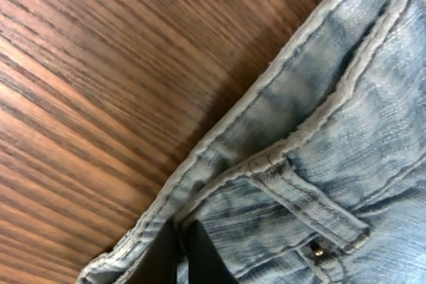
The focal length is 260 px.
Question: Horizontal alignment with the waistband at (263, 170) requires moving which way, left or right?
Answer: Right

